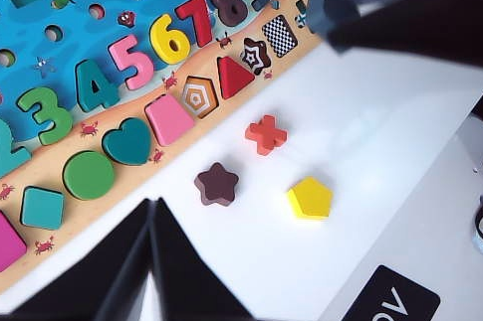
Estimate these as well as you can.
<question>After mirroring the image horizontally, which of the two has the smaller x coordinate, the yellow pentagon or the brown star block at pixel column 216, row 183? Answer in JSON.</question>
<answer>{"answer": "the yellow pentagon"}</answer>
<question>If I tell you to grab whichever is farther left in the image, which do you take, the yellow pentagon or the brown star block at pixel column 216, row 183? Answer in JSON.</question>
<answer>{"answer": "the brown star block"}</answer>
